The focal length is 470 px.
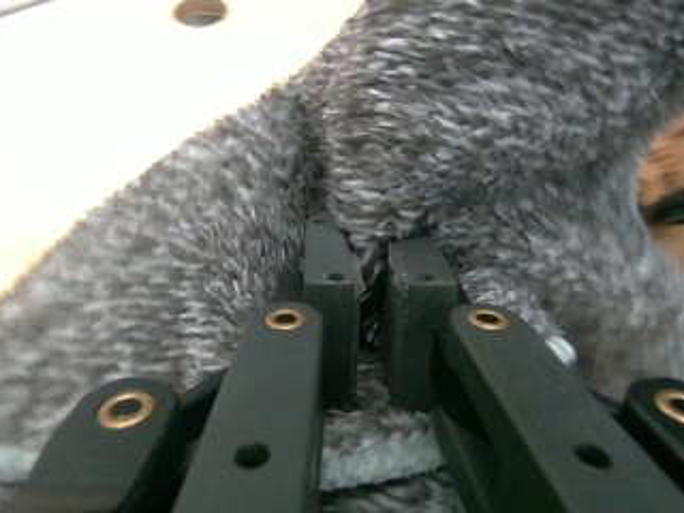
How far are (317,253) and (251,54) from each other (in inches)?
12.41

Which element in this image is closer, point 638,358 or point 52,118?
point 638,358

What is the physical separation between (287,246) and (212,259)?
0.060 ft

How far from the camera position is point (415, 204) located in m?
0.099

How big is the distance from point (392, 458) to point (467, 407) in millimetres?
21

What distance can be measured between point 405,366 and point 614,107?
7.2 centimetres

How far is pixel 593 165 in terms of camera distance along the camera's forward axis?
4.16 inches

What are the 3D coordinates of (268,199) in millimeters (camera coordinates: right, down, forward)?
(-18, -14, 114)

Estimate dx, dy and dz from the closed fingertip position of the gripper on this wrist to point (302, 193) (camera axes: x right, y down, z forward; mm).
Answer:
(-12, -11, 8)

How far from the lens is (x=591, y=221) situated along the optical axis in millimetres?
107

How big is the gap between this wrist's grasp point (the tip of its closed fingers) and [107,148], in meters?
0.249

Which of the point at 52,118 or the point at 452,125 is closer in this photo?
the point at 452,125

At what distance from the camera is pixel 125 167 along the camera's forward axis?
0.287 meters

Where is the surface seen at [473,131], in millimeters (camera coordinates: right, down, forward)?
(27, -26, 96)

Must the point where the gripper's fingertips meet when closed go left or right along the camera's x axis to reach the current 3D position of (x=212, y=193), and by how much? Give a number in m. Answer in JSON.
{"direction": "left", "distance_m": 0.034}

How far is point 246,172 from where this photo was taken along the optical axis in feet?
0.378

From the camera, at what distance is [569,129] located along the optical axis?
0.100 m

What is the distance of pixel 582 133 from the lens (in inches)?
3.99

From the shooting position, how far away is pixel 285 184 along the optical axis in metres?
0.115

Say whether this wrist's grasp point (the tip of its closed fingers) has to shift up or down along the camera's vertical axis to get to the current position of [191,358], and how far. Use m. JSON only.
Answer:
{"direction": "down", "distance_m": 0.026}

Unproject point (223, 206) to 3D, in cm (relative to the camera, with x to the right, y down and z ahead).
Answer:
(-2.9, -1.2, 11.2)

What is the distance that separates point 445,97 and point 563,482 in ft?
0.244

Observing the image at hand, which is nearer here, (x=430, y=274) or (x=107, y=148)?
(x=430, y=274)

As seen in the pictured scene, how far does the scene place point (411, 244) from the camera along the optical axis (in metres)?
0.098

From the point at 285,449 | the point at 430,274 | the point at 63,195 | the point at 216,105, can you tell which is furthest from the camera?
the point at 216,105

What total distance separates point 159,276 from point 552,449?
0.083 metres

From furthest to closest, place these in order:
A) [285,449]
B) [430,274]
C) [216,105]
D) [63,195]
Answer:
[216,105] → [63,195] → [430,274] → [285,449]
